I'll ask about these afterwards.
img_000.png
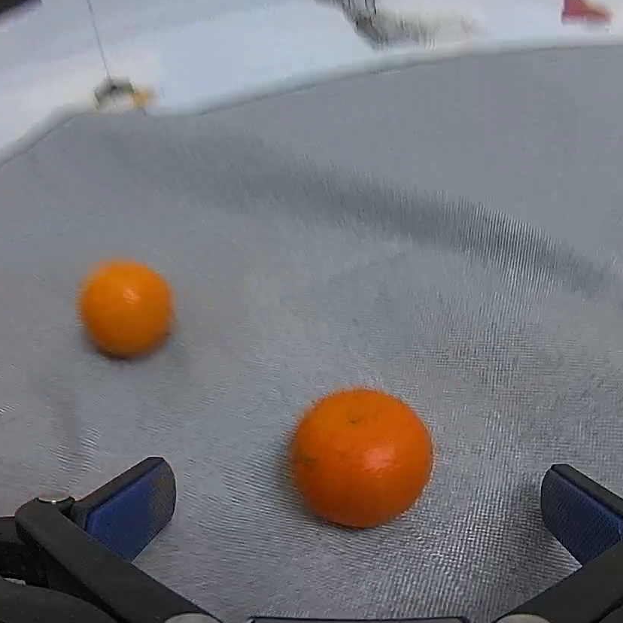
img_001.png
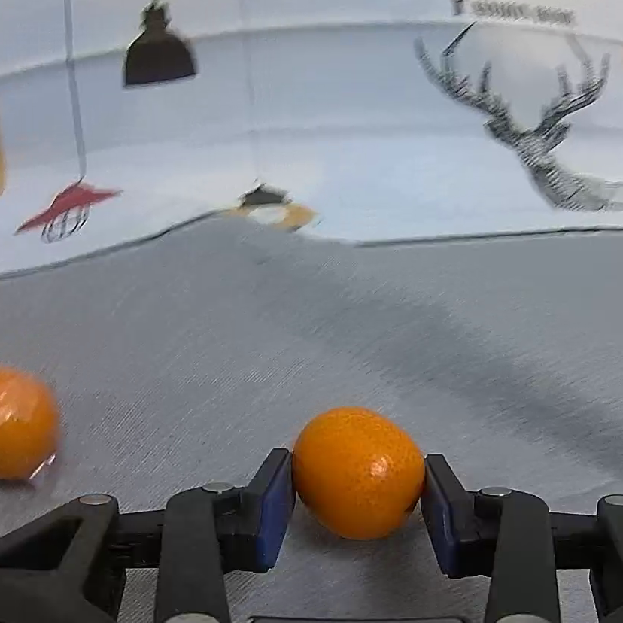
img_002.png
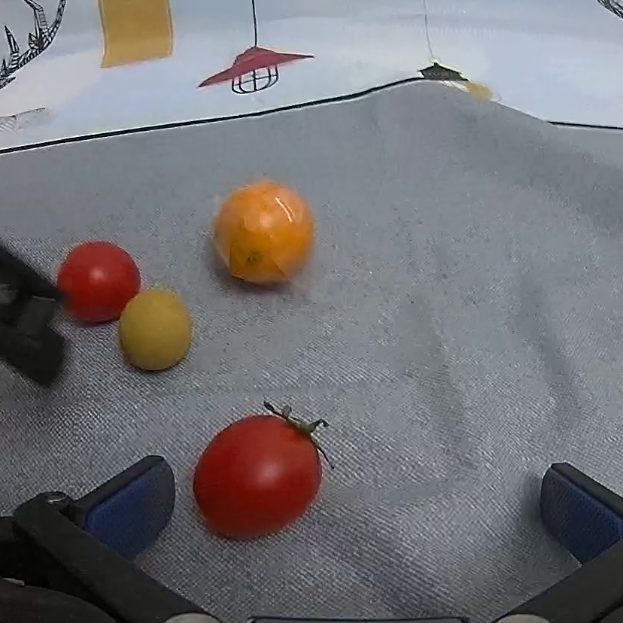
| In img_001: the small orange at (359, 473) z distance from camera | 0.12 meters |
